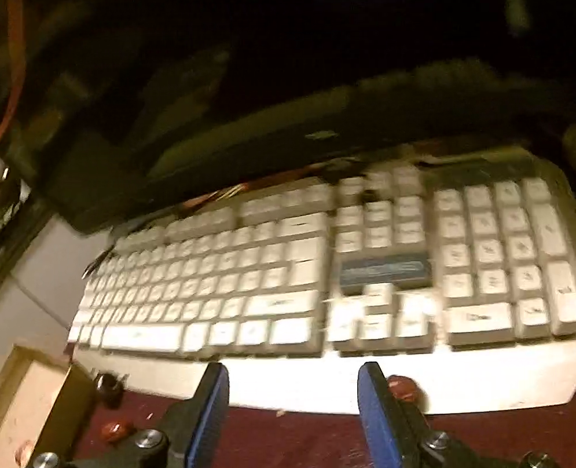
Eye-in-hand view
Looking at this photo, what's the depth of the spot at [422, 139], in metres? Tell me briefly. The distance from the camera to the spot at [422, 139] is 0.229 metres.
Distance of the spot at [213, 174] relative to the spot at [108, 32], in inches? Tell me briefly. A string stretched from the spot at [108, 32] to the spot at [213, 174] would measure 5.8 inches.
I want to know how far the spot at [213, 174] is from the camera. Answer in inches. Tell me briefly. Measured from the camera, the spot at [213, 174] is 11.5 inches away.
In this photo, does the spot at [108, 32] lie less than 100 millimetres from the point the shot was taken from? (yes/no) no
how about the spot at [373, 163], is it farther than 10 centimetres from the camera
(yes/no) yes
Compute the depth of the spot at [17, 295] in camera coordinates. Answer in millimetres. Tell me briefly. Looking through the camera, the spot at [17, 295] is about 804 millimetres away.
